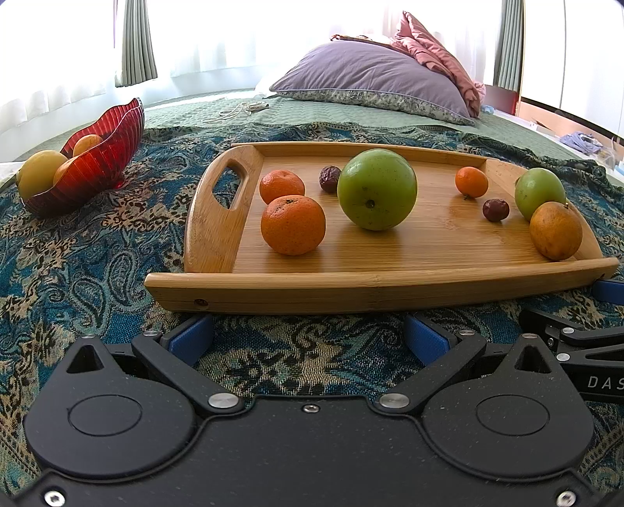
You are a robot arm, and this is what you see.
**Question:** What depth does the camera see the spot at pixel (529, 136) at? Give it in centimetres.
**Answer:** 74.0 cm

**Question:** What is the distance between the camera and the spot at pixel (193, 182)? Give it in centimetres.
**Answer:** 29.0 cm

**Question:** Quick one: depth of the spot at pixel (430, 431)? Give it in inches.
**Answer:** 1.9 in

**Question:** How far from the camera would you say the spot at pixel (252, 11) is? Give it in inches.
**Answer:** 46.6 in

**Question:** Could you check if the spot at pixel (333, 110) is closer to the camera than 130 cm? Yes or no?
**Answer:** yes

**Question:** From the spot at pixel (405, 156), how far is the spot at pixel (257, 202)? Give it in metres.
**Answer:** 0.213 m

